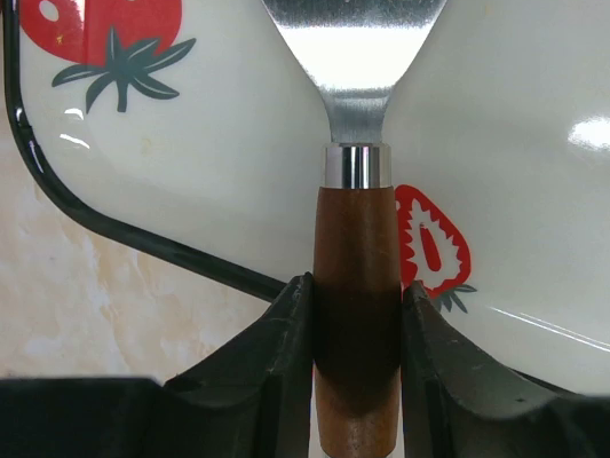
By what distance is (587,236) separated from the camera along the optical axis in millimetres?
139

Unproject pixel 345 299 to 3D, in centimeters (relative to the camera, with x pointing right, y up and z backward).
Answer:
(1.1, -1.8, -12.8)

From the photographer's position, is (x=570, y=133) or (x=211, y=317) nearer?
(x=570, y=133)

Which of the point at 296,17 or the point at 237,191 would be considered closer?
the point at 296,17

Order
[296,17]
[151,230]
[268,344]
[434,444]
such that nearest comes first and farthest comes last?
[434,444] → [268,344] → [296,17] → [151,230]

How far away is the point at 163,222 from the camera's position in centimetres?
19.2

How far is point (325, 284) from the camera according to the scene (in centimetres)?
13.1

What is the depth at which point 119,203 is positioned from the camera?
195mm

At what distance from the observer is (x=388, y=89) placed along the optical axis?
122 millimetres

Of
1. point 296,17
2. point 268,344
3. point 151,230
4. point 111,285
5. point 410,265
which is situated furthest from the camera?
point 111,285

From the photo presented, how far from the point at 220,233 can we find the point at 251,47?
0.066 meters

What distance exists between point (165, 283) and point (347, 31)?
0.437 ft

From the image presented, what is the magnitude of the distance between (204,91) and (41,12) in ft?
0.204

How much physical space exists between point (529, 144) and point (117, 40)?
0.469ft

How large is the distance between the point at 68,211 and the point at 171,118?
0.177 ft

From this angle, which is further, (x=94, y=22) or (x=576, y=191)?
(x=94, y=22)

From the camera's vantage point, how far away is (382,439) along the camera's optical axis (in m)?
0.136

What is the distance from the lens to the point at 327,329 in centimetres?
13.2

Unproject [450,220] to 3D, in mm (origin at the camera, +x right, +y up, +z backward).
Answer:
(46, 3, -154)

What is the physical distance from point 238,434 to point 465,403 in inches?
1.15

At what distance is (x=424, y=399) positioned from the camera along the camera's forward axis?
0.077 meters

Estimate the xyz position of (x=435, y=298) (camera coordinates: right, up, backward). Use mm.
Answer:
(44, -23, -161)

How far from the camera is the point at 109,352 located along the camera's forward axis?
0.237 m
